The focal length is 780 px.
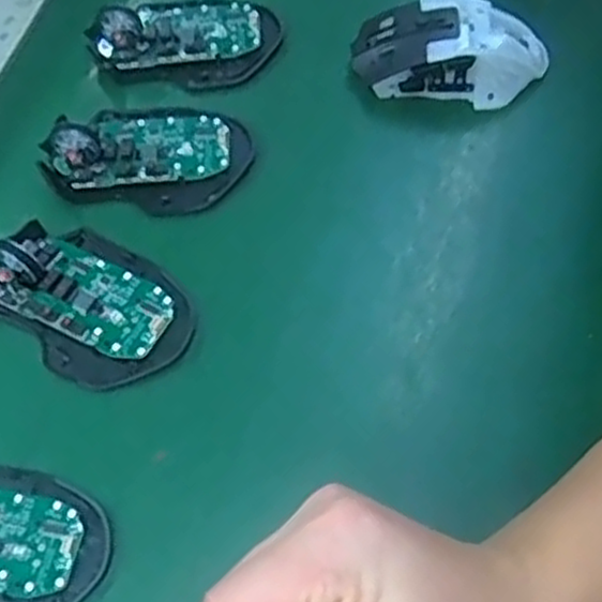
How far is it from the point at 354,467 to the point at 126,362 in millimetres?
128

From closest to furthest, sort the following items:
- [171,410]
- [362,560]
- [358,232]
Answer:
[362,560]
[171,410]
[358,232]

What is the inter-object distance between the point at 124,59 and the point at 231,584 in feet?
1.201

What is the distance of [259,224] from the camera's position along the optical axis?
45.1 cm

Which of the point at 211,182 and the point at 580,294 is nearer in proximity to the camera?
the point at 580,294

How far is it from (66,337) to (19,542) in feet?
0.348

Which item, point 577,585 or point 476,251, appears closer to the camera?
point 577,585

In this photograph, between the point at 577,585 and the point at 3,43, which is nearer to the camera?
the point at 577,585

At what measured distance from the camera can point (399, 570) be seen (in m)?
0.234

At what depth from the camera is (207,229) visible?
44.8 centimetres

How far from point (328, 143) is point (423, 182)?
6.1cm

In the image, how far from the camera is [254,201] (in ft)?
1.499

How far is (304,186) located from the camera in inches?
18.17

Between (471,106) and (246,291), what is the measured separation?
18.0 cm

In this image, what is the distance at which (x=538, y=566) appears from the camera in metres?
0.257

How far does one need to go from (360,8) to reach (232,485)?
1.055ft

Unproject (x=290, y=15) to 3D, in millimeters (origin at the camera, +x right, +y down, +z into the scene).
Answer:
(-5, -182, 524)

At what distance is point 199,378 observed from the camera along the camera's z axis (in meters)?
0.405

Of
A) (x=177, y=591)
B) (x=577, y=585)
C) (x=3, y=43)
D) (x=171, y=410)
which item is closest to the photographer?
(x=577, y=585)

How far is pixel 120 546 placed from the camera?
0.365 metres

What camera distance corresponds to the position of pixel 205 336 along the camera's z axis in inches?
16.45

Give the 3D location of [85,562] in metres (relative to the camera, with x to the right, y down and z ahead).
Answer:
(-0.099, 0.120, 0.360)

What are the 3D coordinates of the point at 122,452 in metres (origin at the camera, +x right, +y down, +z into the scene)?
(-0.086, 0.074, 0.384)
